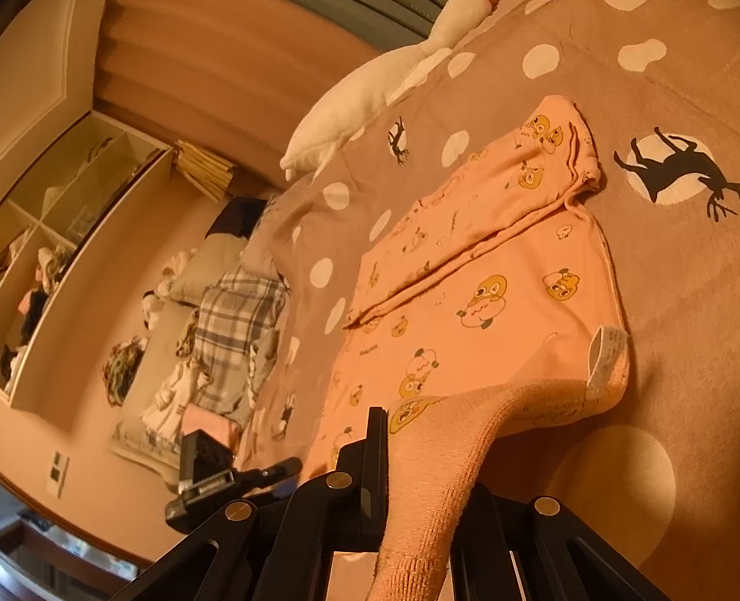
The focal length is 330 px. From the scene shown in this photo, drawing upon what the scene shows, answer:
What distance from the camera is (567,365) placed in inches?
5.21

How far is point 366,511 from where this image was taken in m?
0.07

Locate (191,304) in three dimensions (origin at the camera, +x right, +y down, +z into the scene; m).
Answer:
(-0.851, -0.001, 1.391)

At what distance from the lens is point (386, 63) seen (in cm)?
66.8

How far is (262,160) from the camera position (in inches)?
63.37

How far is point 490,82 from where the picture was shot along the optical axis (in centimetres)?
38.7

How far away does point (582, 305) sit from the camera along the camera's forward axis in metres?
0.15

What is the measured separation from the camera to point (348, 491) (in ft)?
0.23

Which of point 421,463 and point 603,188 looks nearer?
point 421,463

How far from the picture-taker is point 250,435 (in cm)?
64.5

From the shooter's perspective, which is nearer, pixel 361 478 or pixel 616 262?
pixel 361 478

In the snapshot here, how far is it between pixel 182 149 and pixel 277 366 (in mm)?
1472

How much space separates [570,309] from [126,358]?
1.52 m

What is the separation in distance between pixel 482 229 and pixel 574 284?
114mm

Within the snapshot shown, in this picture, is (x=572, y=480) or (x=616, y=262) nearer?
(x=572, y=480)

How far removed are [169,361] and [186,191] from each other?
3.684 feet

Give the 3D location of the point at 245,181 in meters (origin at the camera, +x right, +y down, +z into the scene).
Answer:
(-0.733, -0.713, 1.744)
